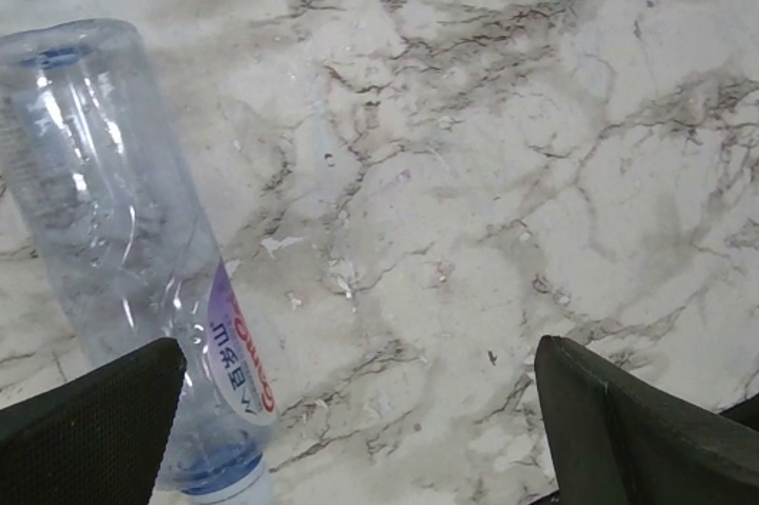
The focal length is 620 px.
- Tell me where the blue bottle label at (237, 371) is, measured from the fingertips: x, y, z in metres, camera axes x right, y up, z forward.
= (-0.045, -0.016, 0.065)
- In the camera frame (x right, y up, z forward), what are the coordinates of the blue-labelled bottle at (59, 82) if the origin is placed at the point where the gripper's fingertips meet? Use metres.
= (-0.110, 0.087, 0.071)
